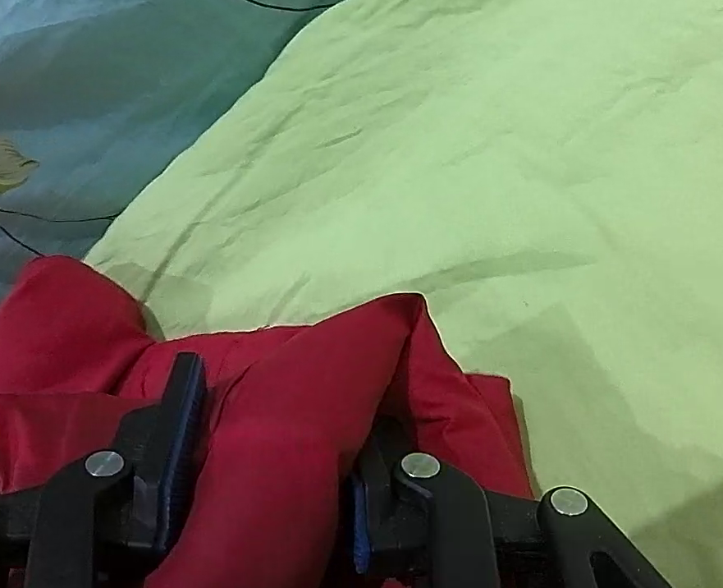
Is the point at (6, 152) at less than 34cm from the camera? Yep
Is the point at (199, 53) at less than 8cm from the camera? Nope
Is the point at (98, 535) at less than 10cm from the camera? Yep
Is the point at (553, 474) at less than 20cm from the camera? Yep
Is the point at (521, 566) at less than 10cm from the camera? Yep
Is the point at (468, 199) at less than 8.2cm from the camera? Nope
